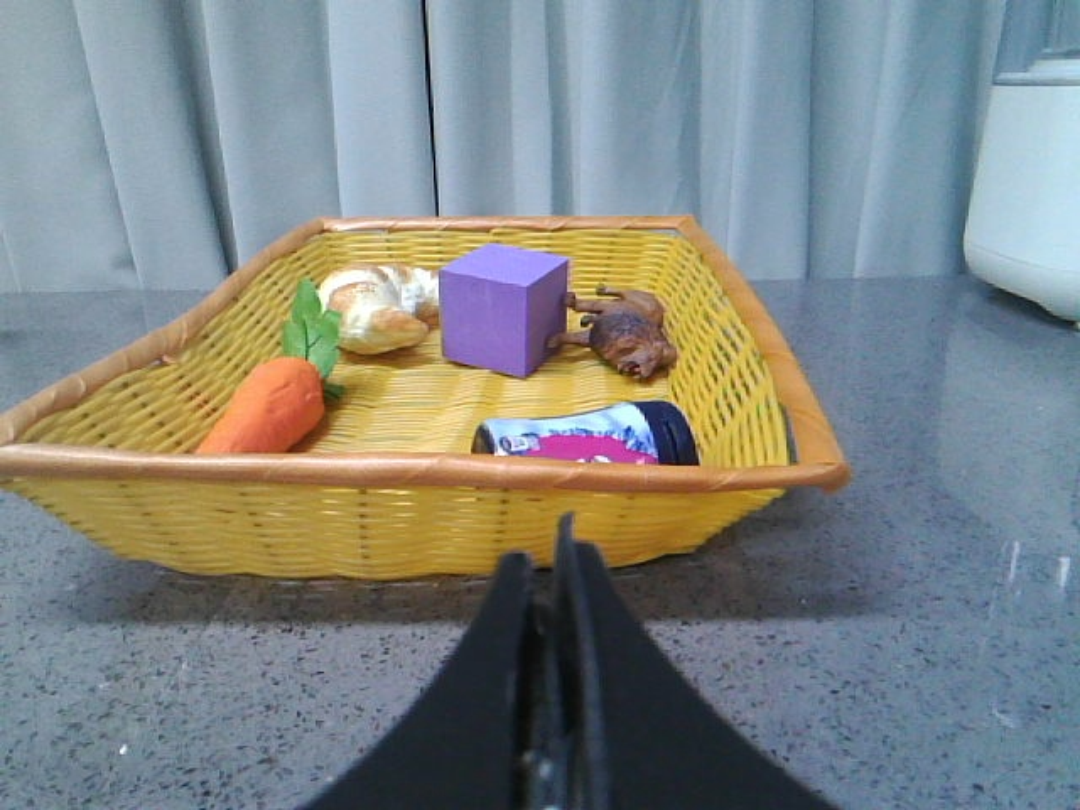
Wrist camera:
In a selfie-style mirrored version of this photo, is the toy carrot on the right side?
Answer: Yes.
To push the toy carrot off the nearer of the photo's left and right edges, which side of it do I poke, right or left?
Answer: Right.
